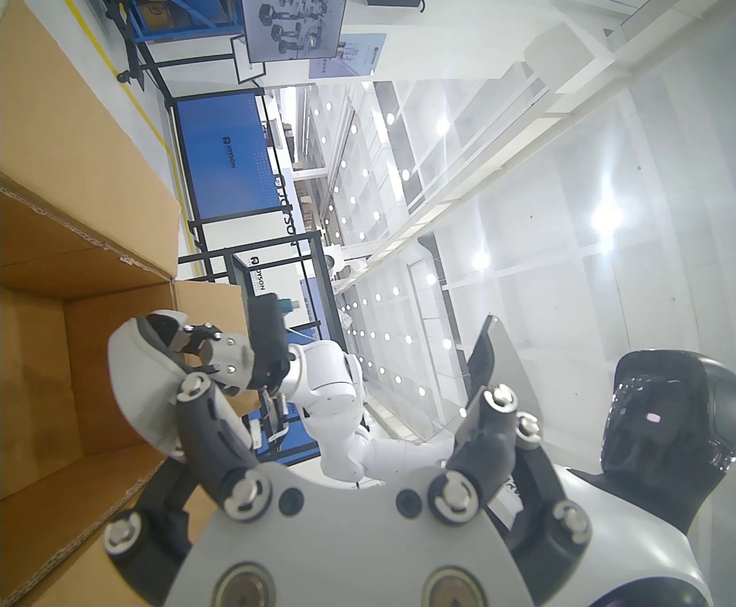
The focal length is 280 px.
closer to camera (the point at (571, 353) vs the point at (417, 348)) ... The point at (571, 353)
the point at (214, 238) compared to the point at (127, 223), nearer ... The point at (127, 223)
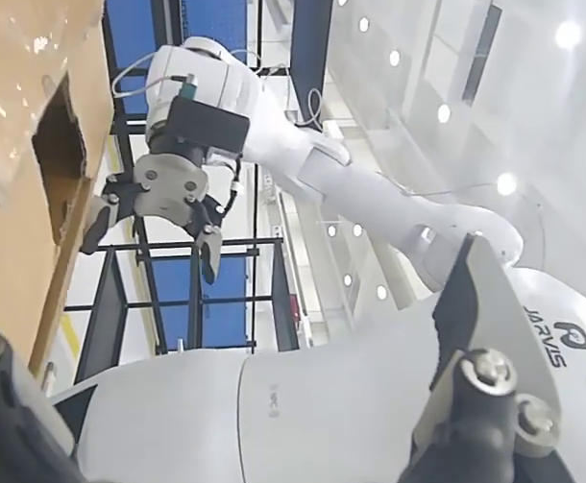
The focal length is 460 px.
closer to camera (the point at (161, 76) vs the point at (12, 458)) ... The point at (12, 458)
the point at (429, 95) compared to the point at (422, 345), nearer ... The point at (422, 345)
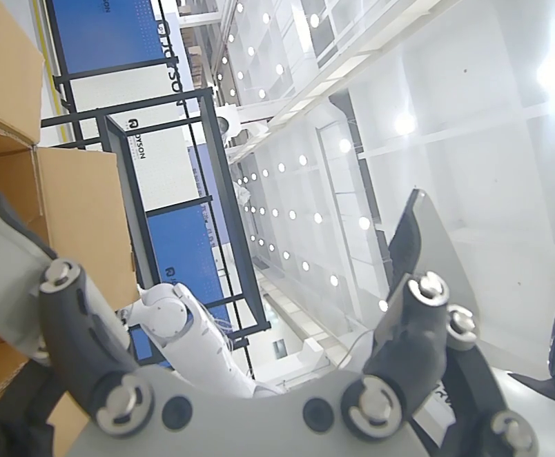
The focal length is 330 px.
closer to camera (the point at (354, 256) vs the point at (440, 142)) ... The point at (440, 142)
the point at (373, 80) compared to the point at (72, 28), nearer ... The point at (72, 28)
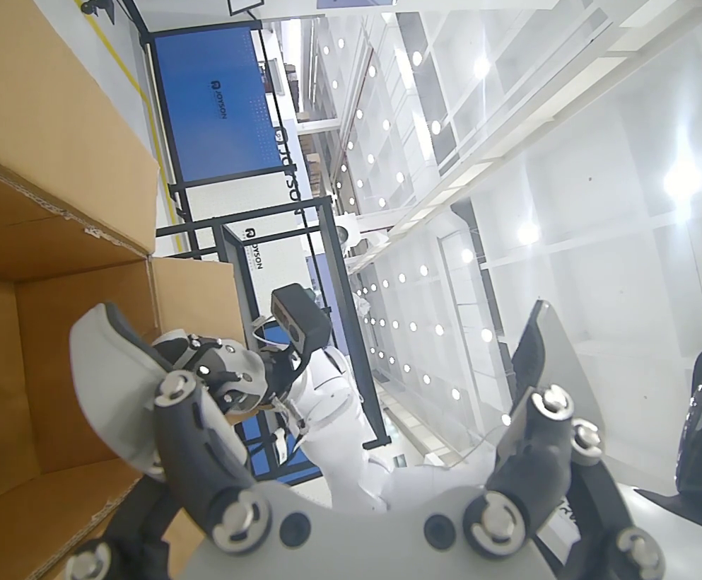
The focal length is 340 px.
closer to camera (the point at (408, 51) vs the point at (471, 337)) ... The point at (408, 51)
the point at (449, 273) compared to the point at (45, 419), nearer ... The point at (45, 419)
